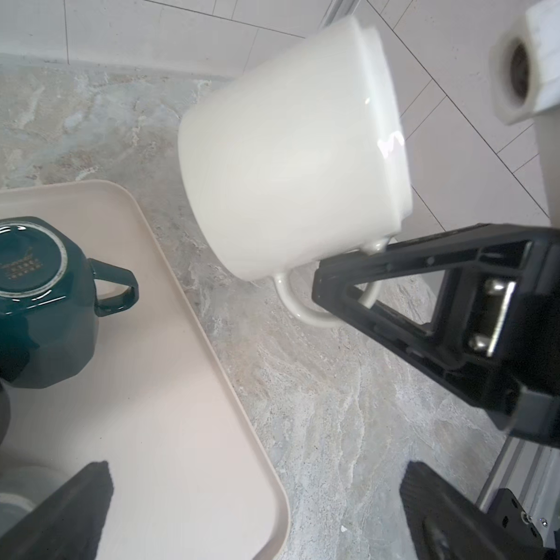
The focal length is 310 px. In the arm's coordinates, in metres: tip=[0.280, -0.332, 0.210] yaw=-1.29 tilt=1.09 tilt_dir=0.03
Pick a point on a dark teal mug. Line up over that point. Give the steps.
Dark teal mug: pixel (27, 308)
Where the gripper would land: (151, 493)
Offset right in the picture ≈ -0.096 m
Offset up in the picture ≈ 0.076 m
Picture right, in the arm's axes = (cos(yaw), sin(yaw)) = (cos(-1.29), sin(-1.29)) = (0.277, -0.961)
Picture up, in the arm's axes = (-sin(yaw), cos(yaw)) = (0.961, 0.277)
Move = offset right * picture right + offset up * picture up = -0.096 * (0.277, -0.961) + 0.076 * (0.961, 0.277) = (0.046, 0.113) m
Target = tip + move = (0.280, -0.332) + (0.046, 0.113) = (0.326, -0.219) m
Length of the move = sqrt(0.046^2 + 0.113^2) = 0.122 m
Lined up to begin with (within 0.02 m)? 0.122 >= 0.02, so no
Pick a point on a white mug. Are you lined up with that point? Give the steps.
White mug: pixel (294, 168)
Where the gripper would land: (151, 493)
Offset right in the picture ≈ 0.001 m
Offset up in the picture ≈ 0.098 m
Picture right, in the arm's axes = (cos(yaw), sin(yaw)) = (cos(-1.29), sin(-1.29)) = (0.277, -0.961)
Picture up, in the arm's axes = (-sin(yaw), cos(yaw)) = (0.961, 0.277)
Move = offset right * picture right + offset up * picture up = 0.001 * (0.277, -0.961) + 0.098 * (0.961, 0.277) = (0.094, 0.026) m
Target = tip + move = (0.280, -0.332) + (0.094, 0.026) = (0.374, -0.306) m
Length of the move = sqrt(0.094^2 + 0.026^2) = 0.098 m
Lined up (within 0.02 m)? 0.098 >= 0.02, so no
